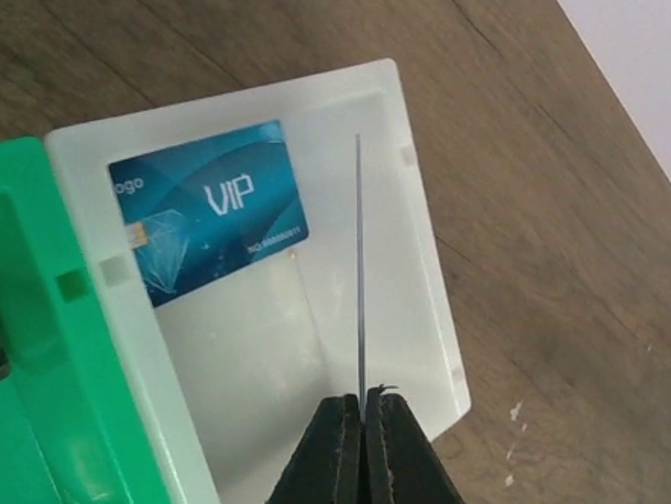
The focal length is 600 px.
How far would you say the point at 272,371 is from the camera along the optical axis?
10.67 inches

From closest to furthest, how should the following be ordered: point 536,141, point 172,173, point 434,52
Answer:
point 172,173
point 434,52
point 536,141

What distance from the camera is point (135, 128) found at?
0.485 feet

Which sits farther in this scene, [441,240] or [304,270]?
[441,240]

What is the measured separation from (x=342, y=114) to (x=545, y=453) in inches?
12.94

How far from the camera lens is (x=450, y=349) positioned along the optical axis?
23.5 cm

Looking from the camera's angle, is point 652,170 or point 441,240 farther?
point 652,170

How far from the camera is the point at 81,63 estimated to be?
214 mm

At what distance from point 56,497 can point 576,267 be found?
382mm

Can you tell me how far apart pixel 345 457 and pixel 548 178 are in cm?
39.7

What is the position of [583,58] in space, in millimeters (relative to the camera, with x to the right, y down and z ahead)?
(200, -156, 461)

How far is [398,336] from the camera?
0.818 ft

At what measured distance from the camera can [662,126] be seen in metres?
0.52

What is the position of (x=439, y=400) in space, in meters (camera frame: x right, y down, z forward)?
(0.043, 0.060, 0.244)

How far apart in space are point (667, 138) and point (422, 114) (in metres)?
0.32

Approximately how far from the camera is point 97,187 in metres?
0.14

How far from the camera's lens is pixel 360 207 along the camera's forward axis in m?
0.24

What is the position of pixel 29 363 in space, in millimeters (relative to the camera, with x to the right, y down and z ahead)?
(-89, 32, 178)

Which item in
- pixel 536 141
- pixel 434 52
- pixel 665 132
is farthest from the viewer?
pixel 665 132

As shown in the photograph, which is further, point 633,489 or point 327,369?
point 633,489

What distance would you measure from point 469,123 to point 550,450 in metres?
0.25

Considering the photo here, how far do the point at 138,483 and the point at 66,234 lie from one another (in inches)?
2.54

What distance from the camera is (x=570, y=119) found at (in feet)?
1.47
